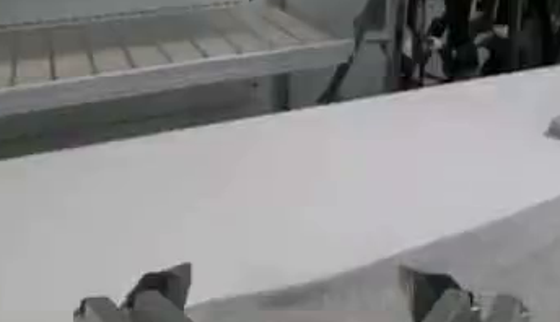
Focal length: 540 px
Query: is point (189, 38) nearer to camera compared to point (243, 251)
Options: Yes | No
Result: No
Query: Quick one: depth of point (349, 246)?
Options: 31 cm | 53 cm
Result: 31 cm
Query: Quick check: how far is point (243, 251) from point (495, 130)?
Options: 26 cm | 45 cm
Result: 26 cm
